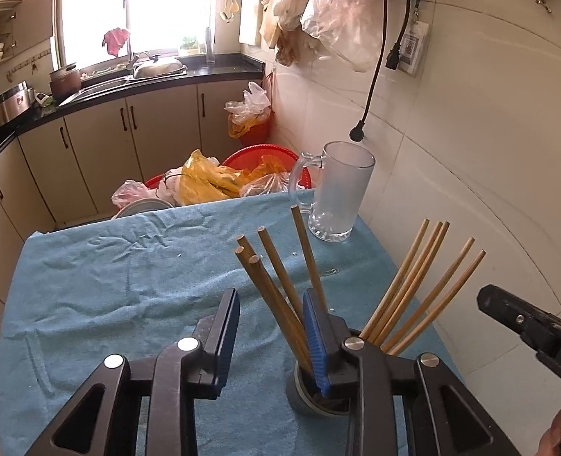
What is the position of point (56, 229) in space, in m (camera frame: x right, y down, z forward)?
(-1.500, 0.007, 1.196)

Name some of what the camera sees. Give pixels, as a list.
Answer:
- large overexposed kitchen window [135,3]

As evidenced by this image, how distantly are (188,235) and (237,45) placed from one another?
1555mm

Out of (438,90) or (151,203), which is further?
(151,203)

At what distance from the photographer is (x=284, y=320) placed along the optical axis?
144 mm

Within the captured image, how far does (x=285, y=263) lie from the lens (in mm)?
378

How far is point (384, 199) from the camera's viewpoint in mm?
564

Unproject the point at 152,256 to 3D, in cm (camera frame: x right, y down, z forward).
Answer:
(-20.1, 4.5, 35.9)

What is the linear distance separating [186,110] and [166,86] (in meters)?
0.171

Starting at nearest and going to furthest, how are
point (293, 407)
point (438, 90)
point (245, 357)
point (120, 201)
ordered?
point (293, 407)
point (245, 357)
point (438, 90)
point (120, 201)

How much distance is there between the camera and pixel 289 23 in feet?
1.930

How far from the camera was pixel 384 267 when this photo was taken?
1.295 ft

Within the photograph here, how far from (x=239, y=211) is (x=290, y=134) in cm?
65.0

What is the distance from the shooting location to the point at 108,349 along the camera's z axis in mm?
243

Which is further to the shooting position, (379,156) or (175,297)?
(379,156)

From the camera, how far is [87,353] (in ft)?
0.750

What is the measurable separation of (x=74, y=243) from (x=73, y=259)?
0.138 ft

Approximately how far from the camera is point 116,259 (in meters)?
0.344
